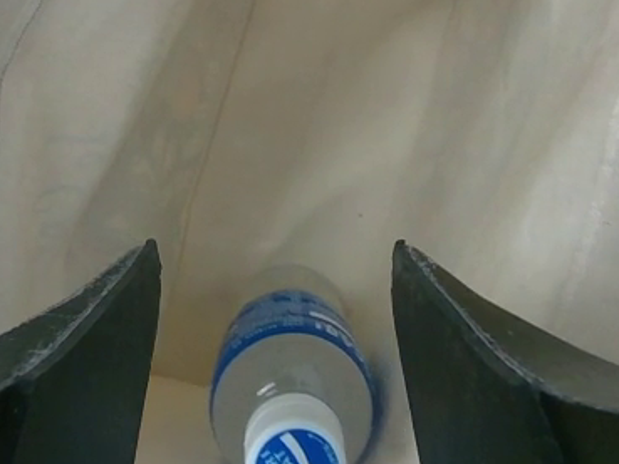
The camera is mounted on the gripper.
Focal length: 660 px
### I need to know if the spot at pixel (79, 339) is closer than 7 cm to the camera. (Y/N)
N.

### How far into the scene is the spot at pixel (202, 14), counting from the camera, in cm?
30.7

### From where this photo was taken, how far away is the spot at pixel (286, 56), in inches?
15.2

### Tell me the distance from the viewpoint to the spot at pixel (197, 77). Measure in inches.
13.3

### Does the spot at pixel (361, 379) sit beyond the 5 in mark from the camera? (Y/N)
Y.

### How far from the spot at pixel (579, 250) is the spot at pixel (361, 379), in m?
0.099

